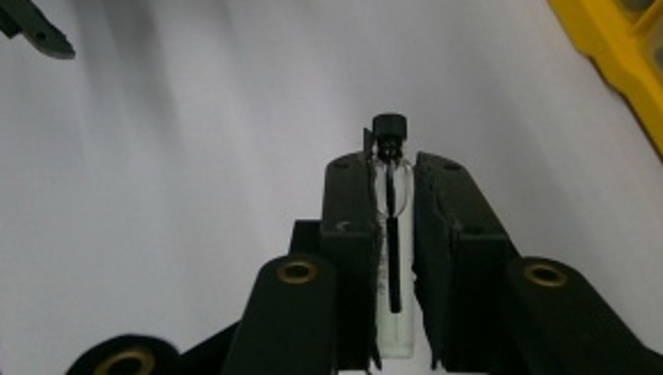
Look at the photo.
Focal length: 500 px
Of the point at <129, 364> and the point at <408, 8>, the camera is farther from the point at <408, 8>.
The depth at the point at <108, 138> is 242 mm.
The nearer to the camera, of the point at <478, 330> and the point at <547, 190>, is the point at <478, 330>.
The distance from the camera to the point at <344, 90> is 247 mm.
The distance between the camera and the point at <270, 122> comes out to 242 mm.
